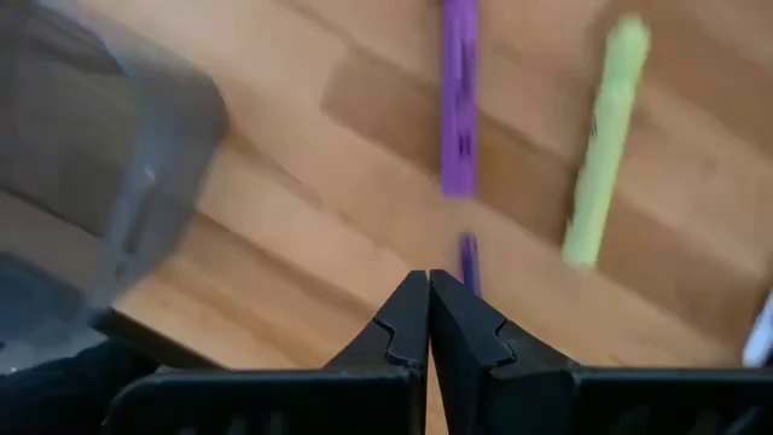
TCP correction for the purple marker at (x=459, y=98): 2.2 cm right; 4.3 cm up
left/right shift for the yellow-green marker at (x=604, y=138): 9.7 cm right
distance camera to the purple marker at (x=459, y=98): 19.7 cm
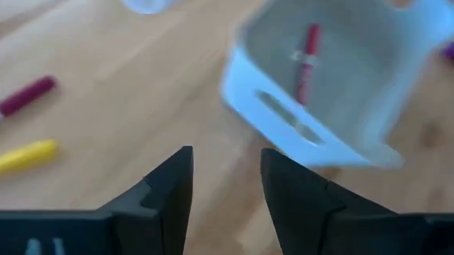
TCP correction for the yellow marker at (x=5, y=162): 16.0 cm left; 4.0 cm down
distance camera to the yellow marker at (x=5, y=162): 18.7 cm
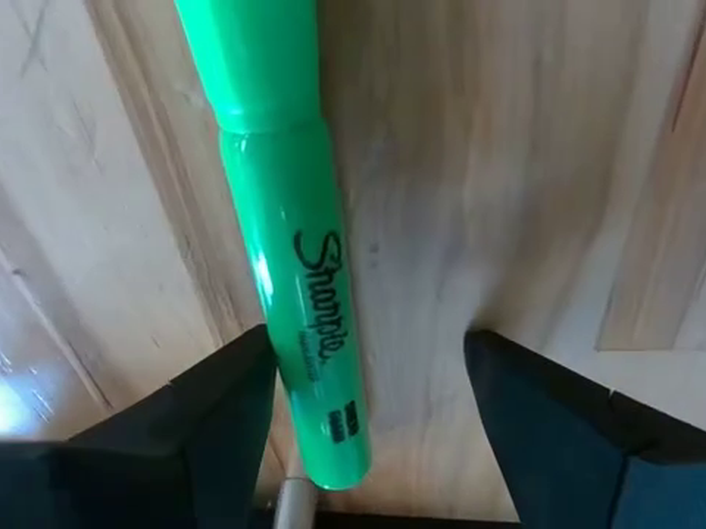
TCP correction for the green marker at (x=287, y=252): 1.9 cm left; 3.2 cm up
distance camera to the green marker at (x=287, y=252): 7.7 cm
